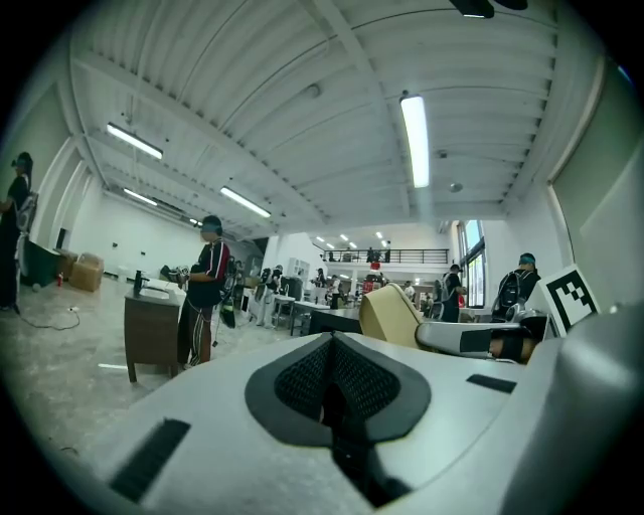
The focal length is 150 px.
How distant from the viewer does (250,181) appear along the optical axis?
2.574 metres

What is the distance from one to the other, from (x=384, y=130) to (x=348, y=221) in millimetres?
2124

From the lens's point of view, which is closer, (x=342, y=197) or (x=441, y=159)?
(x=441, y=159)

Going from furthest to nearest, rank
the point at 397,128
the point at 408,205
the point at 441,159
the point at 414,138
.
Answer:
the point at 408,205 → the point at 441,159 → the point at 397,128 → the point at 414,138

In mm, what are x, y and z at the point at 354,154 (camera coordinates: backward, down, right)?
(-1778, -1364, 390)

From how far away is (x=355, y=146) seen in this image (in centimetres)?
165.1

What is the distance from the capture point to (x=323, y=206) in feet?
10.561

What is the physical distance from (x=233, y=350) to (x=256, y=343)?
0.498 metres

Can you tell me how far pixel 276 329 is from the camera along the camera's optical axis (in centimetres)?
329.9

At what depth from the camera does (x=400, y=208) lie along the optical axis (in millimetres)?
2752

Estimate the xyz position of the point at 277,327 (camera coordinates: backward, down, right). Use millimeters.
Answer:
(-3451, 1743, -1183)

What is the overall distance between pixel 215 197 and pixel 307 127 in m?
2.938

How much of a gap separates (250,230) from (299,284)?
2674 millimetres

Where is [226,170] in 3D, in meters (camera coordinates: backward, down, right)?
(-2.259, -1.572, -1.786)

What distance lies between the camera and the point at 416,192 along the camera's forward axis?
88.10 inches

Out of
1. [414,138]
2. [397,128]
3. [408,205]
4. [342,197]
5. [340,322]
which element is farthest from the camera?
[342,197]

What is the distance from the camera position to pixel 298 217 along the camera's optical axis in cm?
385.9

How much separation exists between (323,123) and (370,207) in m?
1.927

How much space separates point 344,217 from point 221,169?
2.701 m

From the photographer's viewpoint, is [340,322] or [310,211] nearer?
[340,322]

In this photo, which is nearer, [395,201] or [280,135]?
[280,135]

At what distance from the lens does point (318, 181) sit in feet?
8.001

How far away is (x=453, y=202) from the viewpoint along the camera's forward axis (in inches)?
86.88
